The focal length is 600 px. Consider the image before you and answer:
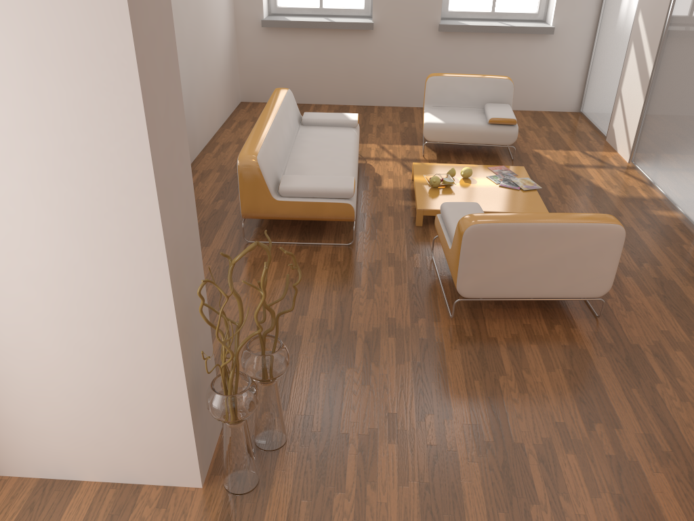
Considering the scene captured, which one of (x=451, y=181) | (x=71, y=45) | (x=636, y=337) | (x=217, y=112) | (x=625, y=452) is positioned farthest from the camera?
(x=217, y=112)

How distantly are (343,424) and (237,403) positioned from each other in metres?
0.77

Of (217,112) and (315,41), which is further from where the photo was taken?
(315,41)

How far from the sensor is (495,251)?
3.33m

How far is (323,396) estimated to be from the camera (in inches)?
118

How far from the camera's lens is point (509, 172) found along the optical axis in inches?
207

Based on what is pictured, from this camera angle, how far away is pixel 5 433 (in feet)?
7.95

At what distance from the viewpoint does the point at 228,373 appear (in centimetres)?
233

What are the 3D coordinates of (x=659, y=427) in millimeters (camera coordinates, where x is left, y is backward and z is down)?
(-1483, -2850, 792)

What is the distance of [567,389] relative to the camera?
3.07m

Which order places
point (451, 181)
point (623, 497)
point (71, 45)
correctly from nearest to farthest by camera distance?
1. point (71, 45)
2. point (623, 497)
3. point (451, 181)

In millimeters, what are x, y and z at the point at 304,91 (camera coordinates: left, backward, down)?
(536, -7611, -2133)

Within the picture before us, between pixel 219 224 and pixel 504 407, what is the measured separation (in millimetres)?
2650

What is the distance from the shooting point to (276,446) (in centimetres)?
268

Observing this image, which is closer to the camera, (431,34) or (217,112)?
(217,112)

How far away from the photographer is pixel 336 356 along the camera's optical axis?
3.28 metres

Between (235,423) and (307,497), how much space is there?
0.49 metres

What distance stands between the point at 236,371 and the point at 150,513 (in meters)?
0.70

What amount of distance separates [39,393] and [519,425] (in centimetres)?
209

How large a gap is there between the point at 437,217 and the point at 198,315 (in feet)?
6.94

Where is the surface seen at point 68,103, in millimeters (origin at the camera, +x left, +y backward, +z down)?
(802, -1727, -451)

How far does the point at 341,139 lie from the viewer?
17.5 ft
